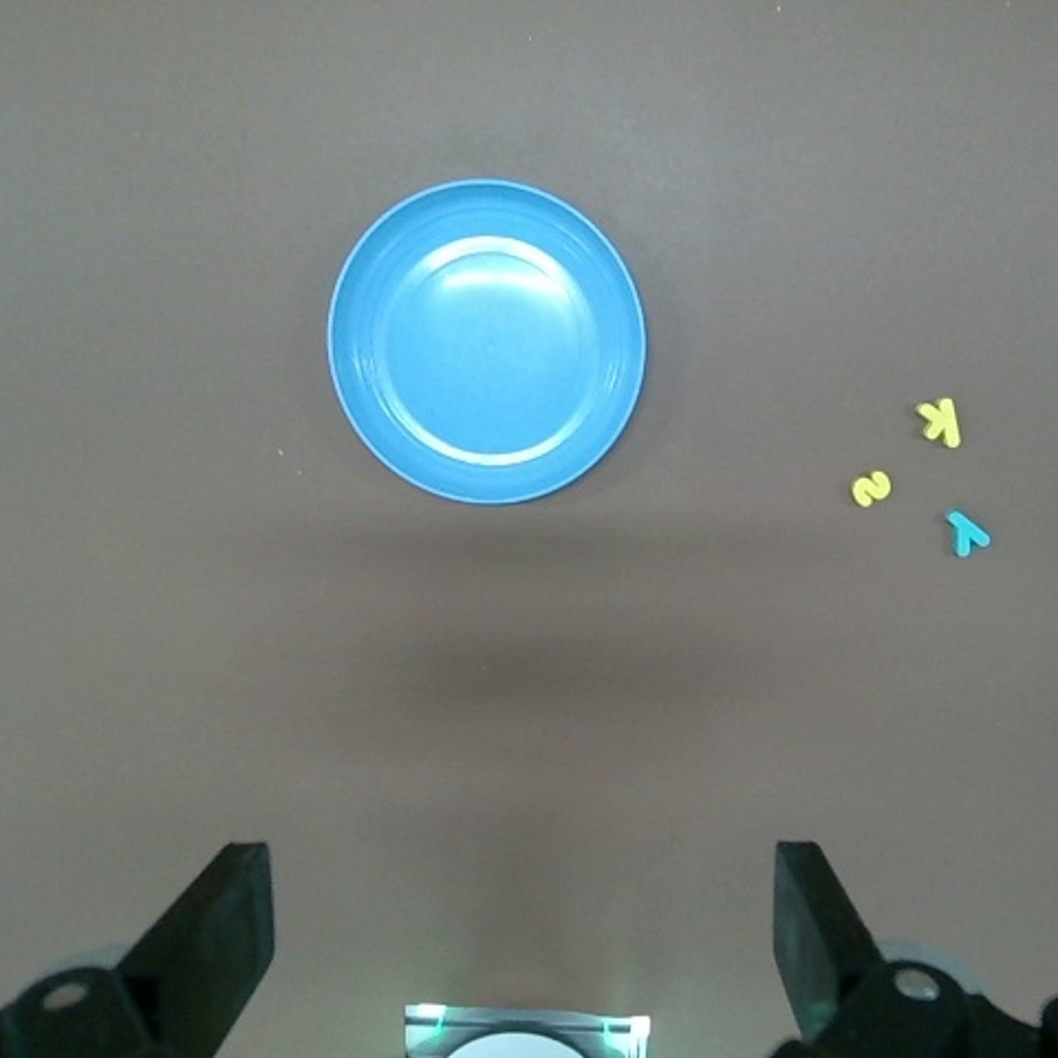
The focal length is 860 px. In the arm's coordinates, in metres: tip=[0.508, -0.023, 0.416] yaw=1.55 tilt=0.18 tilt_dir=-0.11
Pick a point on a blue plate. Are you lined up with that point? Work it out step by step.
Blue plate: pixel (488, 331)
Spot straight below the gripper: (573, 471)
Error right in the picture ≈ -0.054 m
Error up in the picture ≈ 0.088 m
Picture right, in the arm's axes = (cos(yaw), sin(yaw)) = (cos(1.55), sin(1.55)) = (0.021, 1.000)
Picture up, in the arm's axes = (-sin(yaw), cos(yaw)) = (-1.000, 0.021)
Move = error right * picture right + error up * picture up = -0.054 * (0.021, 1.000) + 0.088 * (-1.000, 0.021) = (-0.089, -0.052) m
Goal = tip + move = (0.508, -0.023) + (-0.089, -0.052) = (0.419, -0.075) m
Distance to move = sqrt((-0.089)^2 + (-0.052)^2) = 0.103 m
Lined up (within 0.02 m)? 0.103 >= 0.02, so no
